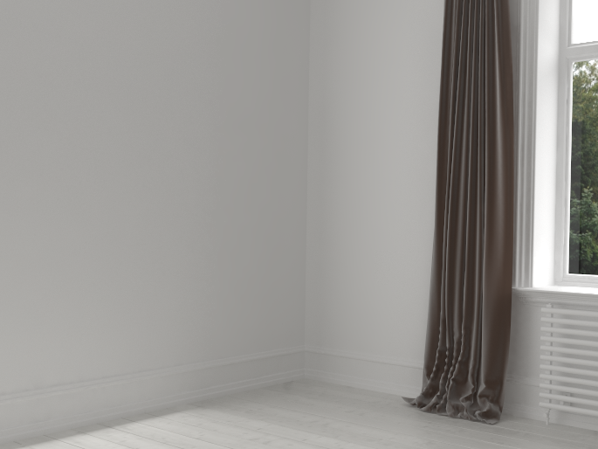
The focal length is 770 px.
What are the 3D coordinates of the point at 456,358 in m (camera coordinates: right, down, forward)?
(0.85, 0.73, 4.16)

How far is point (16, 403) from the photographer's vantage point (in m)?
3.50

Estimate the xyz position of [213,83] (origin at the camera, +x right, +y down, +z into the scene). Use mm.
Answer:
(-480, -793, 4391)

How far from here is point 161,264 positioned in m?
4.13

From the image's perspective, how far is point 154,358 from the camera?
410cm

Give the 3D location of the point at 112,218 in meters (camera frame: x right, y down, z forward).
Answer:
(-0.93, -0.03, 3.89)

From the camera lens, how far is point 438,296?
4.24 meters

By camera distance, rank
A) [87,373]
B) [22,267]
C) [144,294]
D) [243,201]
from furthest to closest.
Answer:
[243,201]
[144,294]
[87,373]
[22,267]

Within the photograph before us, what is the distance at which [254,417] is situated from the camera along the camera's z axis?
3.95 m

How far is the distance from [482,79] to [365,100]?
34.1 inches

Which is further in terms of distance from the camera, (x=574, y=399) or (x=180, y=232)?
(x=180, y=232)

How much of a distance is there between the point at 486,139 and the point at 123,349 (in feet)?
7.10

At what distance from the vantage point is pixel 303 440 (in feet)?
11.6

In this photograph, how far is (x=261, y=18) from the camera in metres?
4.68

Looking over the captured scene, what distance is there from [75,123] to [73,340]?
3.38 ft

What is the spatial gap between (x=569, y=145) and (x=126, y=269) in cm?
247

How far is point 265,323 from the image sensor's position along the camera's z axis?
4.73m

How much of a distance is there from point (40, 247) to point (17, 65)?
2.70ft

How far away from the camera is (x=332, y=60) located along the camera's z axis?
4892 millimetres

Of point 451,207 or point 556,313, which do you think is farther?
point 451,207

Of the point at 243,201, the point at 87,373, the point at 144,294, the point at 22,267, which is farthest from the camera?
the point at 243,201

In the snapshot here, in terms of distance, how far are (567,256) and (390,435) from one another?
147 cm

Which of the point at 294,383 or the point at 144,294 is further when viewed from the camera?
the point at 294,383
